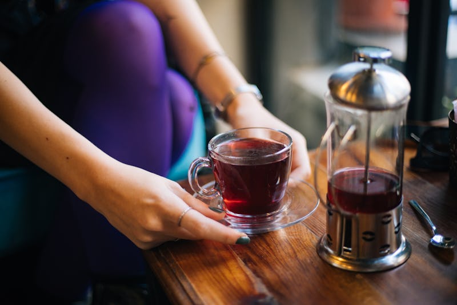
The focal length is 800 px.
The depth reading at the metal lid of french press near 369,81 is 71.0 cm.
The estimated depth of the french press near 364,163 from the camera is 78.7 cm.
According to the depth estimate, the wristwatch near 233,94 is 109.3 cm from the camera.
